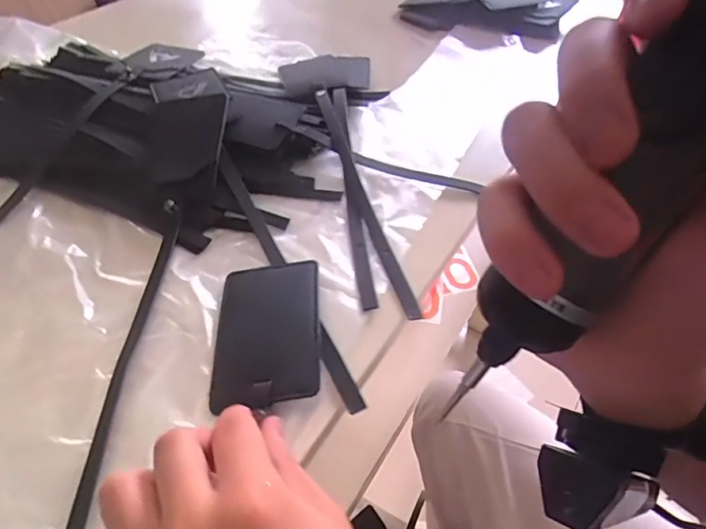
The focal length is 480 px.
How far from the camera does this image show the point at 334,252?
0.335 metres

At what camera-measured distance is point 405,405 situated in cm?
63.7

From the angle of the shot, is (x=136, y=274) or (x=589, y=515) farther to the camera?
(x=136, y=274)

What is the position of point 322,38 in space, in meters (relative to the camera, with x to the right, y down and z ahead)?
(-0.040, -0.292, 0.621)

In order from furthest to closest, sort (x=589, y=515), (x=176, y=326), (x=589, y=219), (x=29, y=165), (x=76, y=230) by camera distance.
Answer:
(x=29, y=165) > (x=76, y=230) > (x=176, y=326) > (x=589, y=515) > (x=589, y=219)

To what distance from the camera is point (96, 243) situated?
1.104 feet

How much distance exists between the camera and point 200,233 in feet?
1.123

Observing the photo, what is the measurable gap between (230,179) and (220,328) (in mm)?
129

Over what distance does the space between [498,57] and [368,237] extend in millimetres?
358

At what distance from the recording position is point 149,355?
0.280 metres

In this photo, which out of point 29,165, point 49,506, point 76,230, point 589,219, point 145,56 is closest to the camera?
point 589,219

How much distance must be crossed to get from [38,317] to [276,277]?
14.8 centimetres

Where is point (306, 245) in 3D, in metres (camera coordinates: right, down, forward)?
(-0.033, -0.013, 0.340)

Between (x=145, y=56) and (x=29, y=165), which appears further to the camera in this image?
(x=145, y=56)

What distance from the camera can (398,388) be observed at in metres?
0.644

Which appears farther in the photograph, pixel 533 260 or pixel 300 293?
pixel 300 293

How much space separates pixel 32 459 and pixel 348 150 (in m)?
0.285

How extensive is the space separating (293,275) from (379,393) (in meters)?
0.380

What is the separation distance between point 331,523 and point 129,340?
167 millimetres

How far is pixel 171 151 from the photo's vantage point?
1.215 feet

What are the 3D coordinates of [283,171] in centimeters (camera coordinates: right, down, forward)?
(-5.6, -7.4, 38.3)

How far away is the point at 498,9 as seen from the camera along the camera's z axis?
560mm

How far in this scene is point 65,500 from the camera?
227 mm
